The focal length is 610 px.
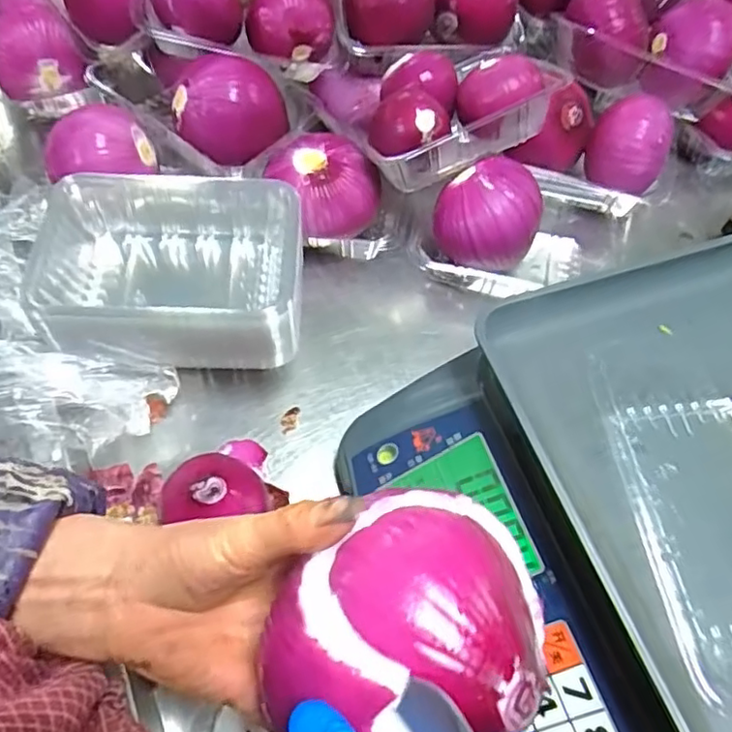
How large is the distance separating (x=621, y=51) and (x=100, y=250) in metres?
0.488

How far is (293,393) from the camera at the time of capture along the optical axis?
493mm

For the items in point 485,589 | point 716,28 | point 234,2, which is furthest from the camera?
point 716,28

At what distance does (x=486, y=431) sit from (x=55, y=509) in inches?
9.50

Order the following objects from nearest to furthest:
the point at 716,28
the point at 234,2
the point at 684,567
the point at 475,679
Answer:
the point at 475,679, the point at 684,567, the point at 234,2, the point at 716,28

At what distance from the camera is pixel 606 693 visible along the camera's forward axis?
0.308 metres

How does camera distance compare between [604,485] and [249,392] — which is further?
[249,392]

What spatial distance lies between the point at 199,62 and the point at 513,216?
0.281 meters

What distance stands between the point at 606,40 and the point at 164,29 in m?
0.382

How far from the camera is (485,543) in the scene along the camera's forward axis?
9.34 inches

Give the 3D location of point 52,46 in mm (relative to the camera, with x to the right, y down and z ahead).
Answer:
(-289, -294, 561)

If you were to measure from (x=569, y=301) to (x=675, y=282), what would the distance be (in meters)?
0.077

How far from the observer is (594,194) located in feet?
1.859

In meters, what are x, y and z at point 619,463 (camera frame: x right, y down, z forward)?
(0.141, 0.054, 0.340)

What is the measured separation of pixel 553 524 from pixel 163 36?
459mm

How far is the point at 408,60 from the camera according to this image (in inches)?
20.37

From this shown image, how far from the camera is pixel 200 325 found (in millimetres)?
402

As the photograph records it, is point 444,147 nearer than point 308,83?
Yes

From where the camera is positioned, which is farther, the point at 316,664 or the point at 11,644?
the point at 11,644

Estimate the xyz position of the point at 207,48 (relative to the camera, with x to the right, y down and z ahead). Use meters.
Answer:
(-0.129, -0.257, 0.494)

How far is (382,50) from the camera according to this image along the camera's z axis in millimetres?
539

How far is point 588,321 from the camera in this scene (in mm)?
378

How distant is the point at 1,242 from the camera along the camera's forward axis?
0.489 metres
